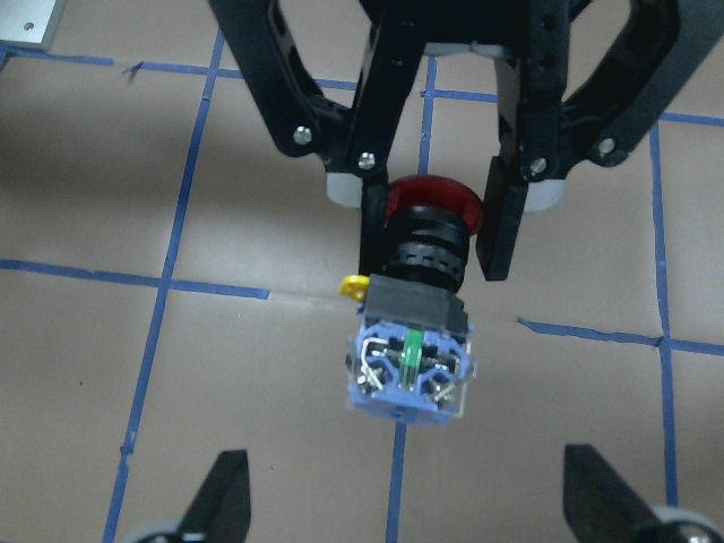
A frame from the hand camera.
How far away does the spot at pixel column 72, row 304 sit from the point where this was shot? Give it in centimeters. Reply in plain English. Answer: The spot at pixel column 72, row 304 sits 50.6 cm from the camera.
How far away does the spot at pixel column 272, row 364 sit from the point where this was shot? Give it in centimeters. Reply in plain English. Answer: The spot at pixel column 272, row 364 sits 48.9 cm from the camera.
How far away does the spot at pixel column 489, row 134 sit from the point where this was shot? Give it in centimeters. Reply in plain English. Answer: The spot at pixel column 489, row 134 sits 55.6 cm from the camera.
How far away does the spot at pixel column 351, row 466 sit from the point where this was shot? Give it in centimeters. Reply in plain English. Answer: The spot at pixel column 351, row 466 sits 46.3 cm from the camera.
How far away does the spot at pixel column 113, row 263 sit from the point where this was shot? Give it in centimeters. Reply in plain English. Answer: The spot at pixel column 113, row 263 sits 51.8 cm from the camera.
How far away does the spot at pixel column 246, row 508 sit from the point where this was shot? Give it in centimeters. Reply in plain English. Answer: The spot at pixel column 246, row 508 sits 14.4 cm from the camera.
